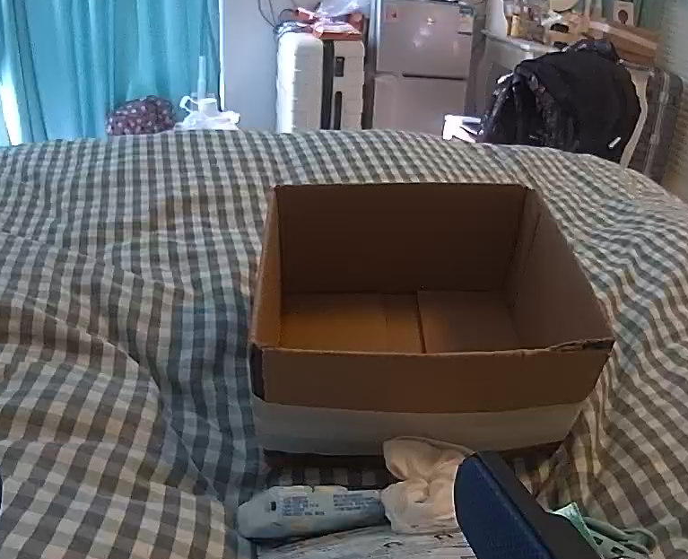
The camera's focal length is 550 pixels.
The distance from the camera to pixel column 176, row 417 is 36.8 centimeters.
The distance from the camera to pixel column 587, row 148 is 136.2 centimeters.
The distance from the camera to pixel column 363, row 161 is 68.5 centimeters.
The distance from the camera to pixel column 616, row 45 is 207.1 centimeters.
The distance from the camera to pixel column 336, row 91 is 191.7 centimeters.
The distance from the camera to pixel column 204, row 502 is 29.0 centimeters.
